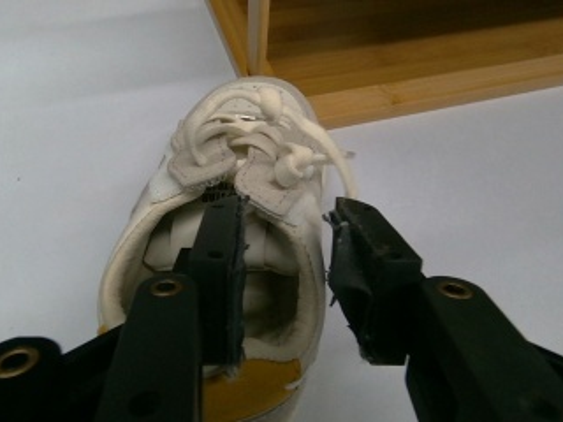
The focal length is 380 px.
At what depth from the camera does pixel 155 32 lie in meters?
0.27

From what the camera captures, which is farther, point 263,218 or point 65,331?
point 65,331

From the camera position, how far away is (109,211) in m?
0.18

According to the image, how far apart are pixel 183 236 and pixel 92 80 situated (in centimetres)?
16.9

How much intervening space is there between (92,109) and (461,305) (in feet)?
0.72

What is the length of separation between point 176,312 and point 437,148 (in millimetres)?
197

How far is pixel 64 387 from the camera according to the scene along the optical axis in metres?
0.06

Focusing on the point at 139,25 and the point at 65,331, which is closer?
the point at 65,331

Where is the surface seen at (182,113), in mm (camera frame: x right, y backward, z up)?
(-58, -220, 57)

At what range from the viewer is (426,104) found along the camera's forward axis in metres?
0.23

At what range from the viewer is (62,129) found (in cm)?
20.5

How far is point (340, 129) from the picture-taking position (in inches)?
8.78

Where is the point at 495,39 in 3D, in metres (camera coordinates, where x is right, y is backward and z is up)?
(0.153, -0.284, 0.124)

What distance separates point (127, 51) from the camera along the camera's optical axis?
249 millimetres

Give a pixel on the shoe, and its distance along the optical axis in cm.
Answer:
(236, 166), 11.4 cm

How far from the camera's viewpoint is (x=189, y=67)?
24.4 centimetres

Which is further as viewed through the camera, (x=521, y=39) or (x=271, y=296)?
(x=521, y=39)

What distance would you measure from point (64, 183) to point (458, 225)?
0.20m
